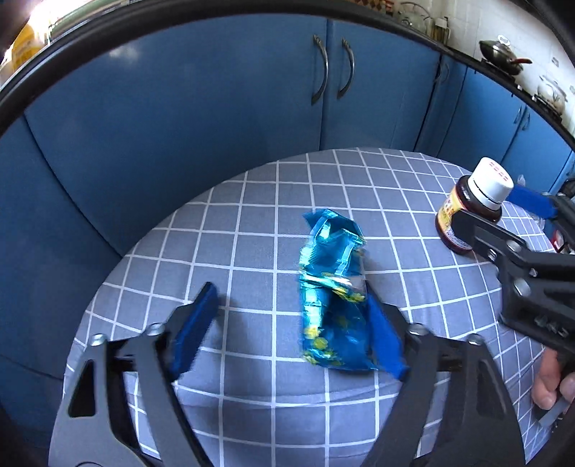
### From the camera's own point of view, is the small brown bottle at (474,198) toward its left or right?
right

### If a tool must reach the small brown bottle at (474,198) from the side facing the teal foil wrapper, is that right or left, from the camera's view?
left

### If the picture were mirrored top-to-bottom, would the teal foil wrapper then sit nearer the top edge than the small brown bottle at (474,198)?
yes

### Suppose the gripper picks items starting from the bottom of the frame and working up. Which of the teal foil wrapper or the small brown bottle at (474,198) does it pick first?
the teal foil wrapper

